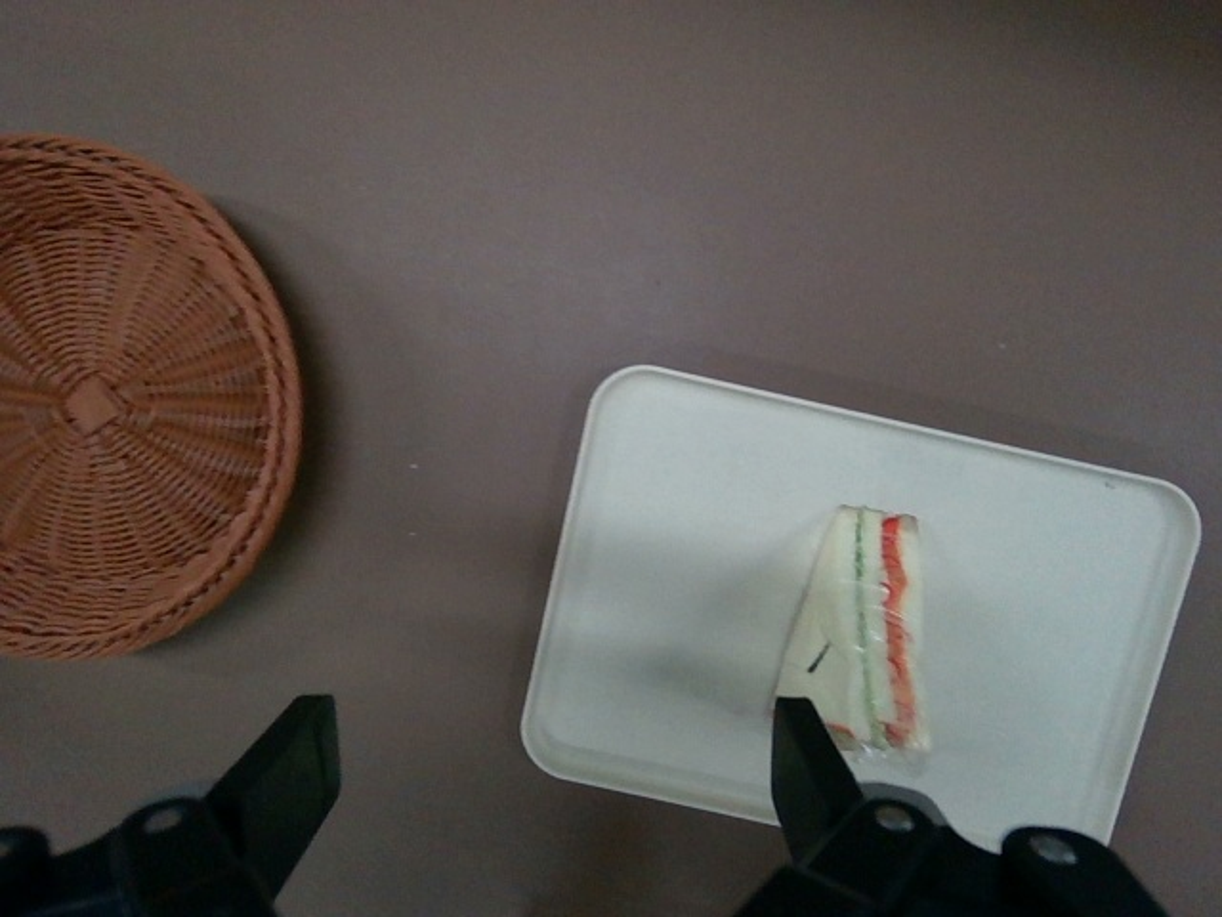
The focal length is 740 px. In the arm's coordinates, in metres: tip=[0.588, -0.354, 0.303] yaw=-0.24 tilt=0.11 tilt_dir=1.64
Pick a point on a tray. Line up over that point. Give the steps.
Tray: pixel (688, 554)
Spot straight below the gripper: (610, 522)
Gap right in the picture ~ 0.048 m
Gap up in the picture ~ -0.020 m
Picture right, in the arm's axes = (cos(yaw), sin(yaw)) = (cos(-0.24), sin(-0.24)) = (0.971, -0.238)
Picture up, in the arm's axes = (-sin(yaw), cos(yaw)) = (0.238, 0.971)
Move = gap right * picture right + gap up * picture up = 0.048 * (0.971, -0.238) + (-0.020) * (0.238, 0.971) = (0.042, -0.031) m
New position = tip + move = (0.588, -0.354) + (0.042, -0.031) = (0.630, -0.385) m
Length of the move = sqrt(0.042**2 + (-0.031)**2) = 0.052 m
Already lined up (within 0.02 m)? 0.052 >= 0.02, so no
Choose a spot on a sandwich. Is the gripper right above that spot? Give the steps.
Sandwich: pixel (871, 631)
Spot straight below the gripper: (610, 522)
Gap right in the picture ~ 0.147 m
Gap up in the picture ~ -0.055 m
Picture right, in the arm's axes = (cos(yaw), sin(yaw)) = (cos(-0.24), sin(-0.24)) = (0.971, -0.238)
Picture up, in the arm's axes = (-sin(yaw), cos(yaw)) = (0.238, 0.971)
Move = gap right * picture right + gap up * picture up = 0.147 * (0.971, -0.238) + (-0.055) * (0.238, 0.971) = (0.130, -0.088) m
New position = tip + move = (0.588, -0.354) + (0.130, -0.088) = (0.718, -0.442) m
Length of the move = sqrt(0.130**2 + (-0.088)**2) = 0.157 m
Lined up (within 0.02 m)? 0.157 >= 0.02, so no
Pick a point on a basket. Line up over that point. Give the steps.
Basket: pixel (115, 402)
Spot straight below the gripper: (610, 522)
Gap right in the picture ~ -0.300 m
Gap up in the picture ~ 0.078 m
Picture right, in the arm's axes = (cos(yaw), sin(yaw)) = (cos(-0.24), sin(-0.24)) = (0.971, -0.238)
Picture up, in the arm's axes = (-sin(yaw), cos(yaw)) = (0.238, 0.971)
Move = gap right * picture right + gap up * picture up = -0.300 * (0.971, -0.238) + 0.078 * (0.238, 0.971) = (-0.273, 0.147) m
New position = tip + move = (0.588, -0.354) + (-0.273, 0.147) = (0.315, -0.207) m
Length of the move = sqrt((-0.273)**2 + 0.147**2) = 0.310 m
Already lined up (within 0.02 m)? 0.310 >= 0.02, so no
